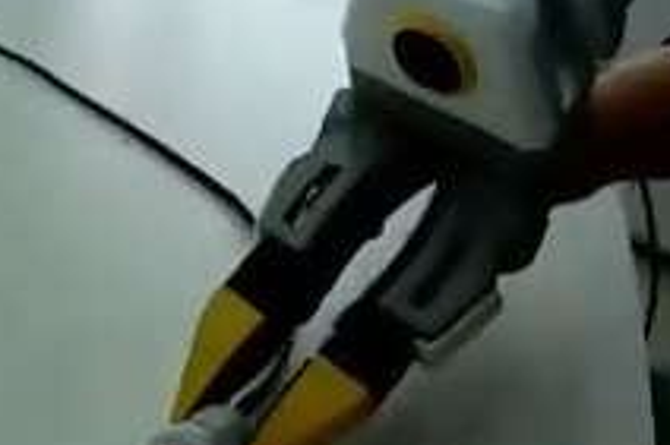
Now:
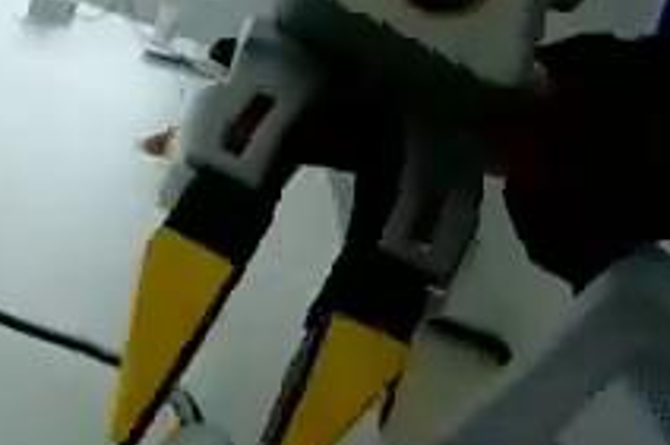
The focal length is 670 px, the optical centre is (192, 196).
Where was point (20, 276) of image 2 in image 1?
hidden
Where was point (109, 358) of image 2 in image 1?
hidden
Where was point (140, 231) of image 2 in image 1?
hidden
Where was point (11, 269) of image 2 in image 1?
hidden
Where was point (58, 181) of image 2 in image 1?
hidden
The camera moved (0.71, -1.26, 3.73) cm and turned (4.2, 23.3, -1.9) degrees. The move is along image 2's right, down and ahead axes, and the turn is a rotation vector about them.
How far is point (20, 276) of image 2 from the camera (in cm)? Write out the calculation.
Same point in image 1: hidden, so can't triangulate
Depth by eye ≈ 36.6 cm
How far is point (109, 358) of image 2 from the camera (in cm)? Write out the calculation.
Same point in image 1: hidden, so can't triangulate
Depth by eye ≈ 32.1 cm
